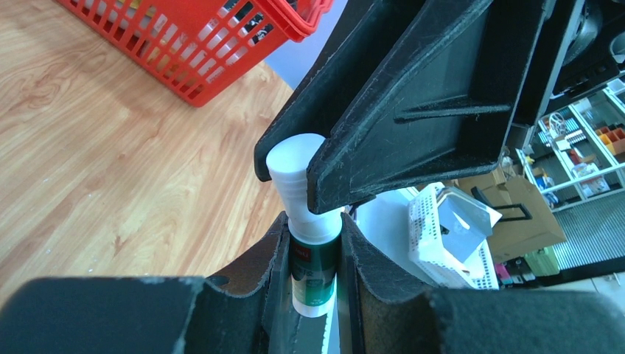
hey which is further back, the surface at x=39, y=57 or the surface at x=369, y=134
surface at x=39, y=57

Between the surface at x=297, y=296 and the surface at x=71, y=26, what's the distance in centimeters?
48.8

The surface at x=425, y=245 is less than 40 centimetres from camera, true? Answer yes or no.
no

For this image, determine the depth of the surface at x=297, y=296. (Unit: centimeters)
14.4

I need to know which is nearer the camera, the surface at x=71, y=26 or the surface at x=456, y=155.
surface at x=456, y=155

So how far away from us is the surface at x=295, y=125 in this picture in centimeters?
10.4

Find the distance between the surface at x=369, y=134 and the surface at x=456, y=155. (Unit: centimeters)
5.1

